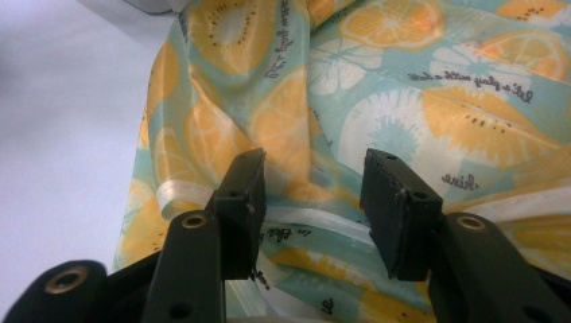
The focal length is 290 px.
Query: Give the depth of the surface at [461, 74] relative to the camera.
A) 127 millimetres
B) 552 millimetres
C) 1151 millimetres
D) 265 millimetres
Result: A
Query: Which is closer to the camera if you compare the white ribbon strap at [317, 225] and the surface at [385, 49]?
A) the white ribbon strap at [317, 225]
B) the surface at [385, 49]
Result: A
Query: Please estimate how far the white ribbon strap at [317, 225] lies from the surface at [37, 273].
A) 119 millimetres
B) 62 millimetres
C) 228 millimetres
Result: A
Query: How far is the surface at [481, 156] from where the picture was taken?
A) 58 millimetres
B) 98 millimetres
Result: B
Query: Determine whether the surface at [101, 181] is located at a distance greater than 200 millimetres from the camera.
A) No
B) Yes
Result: A
